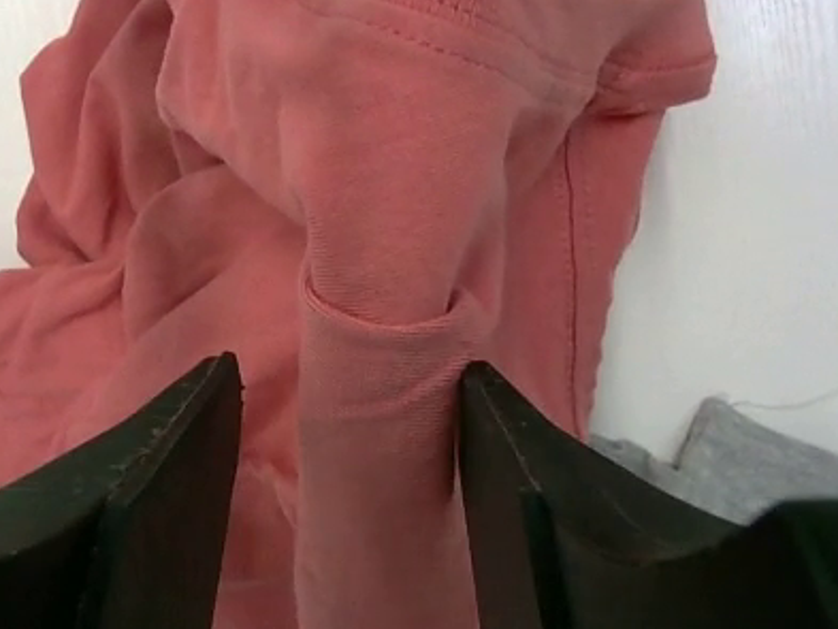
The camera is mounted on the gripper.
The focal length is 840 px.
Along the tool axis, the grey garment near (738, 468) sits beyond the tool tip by 5.5 cm.
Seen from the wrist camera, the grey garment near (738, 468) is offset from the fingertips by 13.3 cm right.
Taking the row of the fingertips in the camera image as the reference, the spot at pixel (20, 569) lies below it.
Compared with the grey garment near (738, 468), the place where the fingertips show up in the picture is higher.
